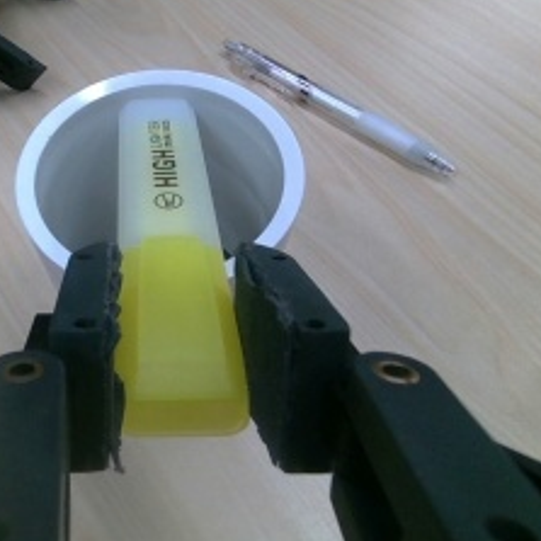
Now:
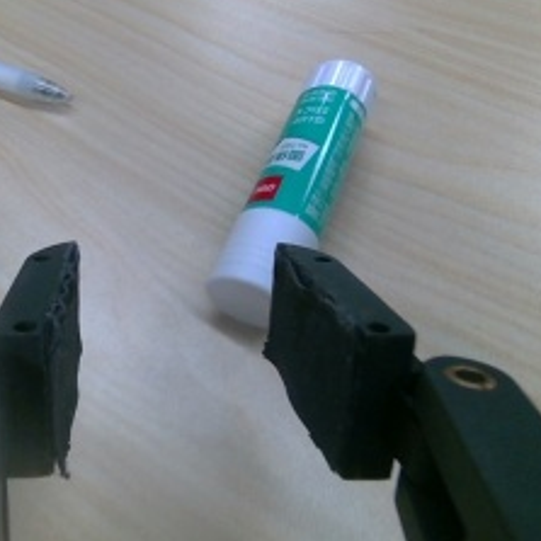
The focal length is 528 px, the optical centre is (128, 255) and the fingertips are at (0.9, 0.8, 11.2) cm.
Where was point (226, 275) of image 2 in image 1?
out of view
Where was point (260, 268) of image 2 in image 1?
out of view
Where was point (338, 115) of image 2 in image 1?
out of view
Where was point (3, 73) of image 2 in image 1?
[399, 138]
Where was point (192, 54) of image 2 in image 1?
out of view
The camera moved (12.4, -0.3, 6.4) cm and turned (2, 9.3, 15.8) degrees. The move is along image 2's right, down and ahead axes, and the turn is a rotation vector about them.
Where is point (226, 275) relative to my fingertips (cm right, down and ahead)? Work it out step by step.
In image 1: out of view, so can't triangulate
Depth by eye ≈ 14.3 cm
Right of the camera = (x − centre x) × depth / focal length = (226 − 128) × 14.3 / 528 = 2.7 cm
Down from the camera = (y − centre y) × depth / focal length = (275 − 255) × 14.3 / 528 = 0.5 cm
Offset = (right, down, depth) − fingertips = (2.7, 0.5, 14.3) − (0.9, 0.8, 11.2) = (1.8, -0.3, 3.1) cm
If I closed now, would that point be between the fingertips? no
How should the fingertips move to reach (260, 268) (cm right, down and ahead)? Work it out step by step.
In image 1: out of view, so can't triangulate
Depth by eye ≈ 14.1 cm
Right of the camera = (x − centre x) × depth / focal length = (260 − 128) × 14.1 / 528 = 3.5 cm
Down from the camera = (y − centre y) × depth / focal length = (268 − 255) × 14.1 / 528 = 0.3 cm
Offset = (right, down, depth) − fingertips = (3.5, 0.3, 14.1) − (0.9, 0.8, 11.2) = (2.6, -0.5, 2.9) cm
If I closed now, would that point be between the fingertips? no
